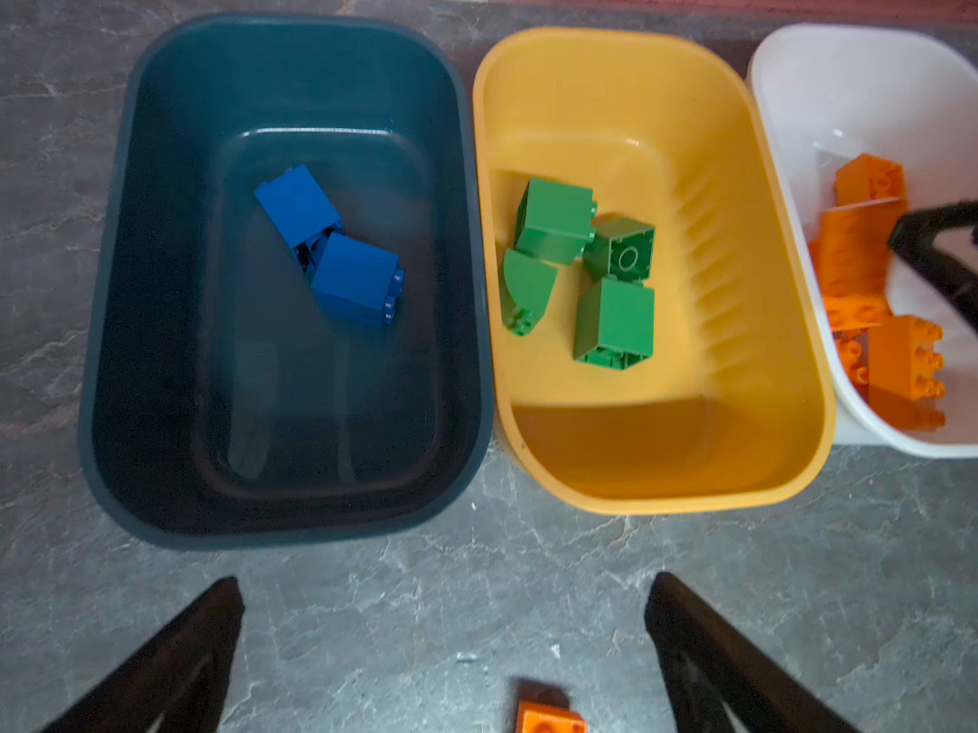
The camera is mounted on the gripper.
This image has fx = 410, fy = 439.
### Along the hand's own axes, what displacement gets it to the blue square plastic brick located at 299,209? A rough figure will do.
Left by 8cm, then up by 6cm, then forward by 18cm.

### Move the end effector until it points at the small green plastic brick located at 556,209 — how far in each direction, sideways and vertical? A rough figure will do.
Right by 7cm, then up by 5cm.

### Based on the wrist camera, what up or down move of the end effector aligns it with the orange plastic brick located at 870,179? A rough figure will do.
Up by 7cm.

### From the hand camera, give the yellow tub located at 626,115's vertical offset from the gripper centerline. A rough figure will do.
Up by 10cm.

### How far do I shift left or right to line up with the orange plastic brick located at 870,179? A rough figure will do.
Right by 30cm.

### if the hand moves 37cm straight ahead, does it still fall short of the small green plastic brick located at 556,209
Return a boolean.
False

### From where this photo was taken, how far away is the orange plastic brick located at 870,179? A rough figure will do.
28cm.

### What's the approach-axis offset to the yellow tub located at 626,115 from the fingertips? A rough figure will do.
26cm.

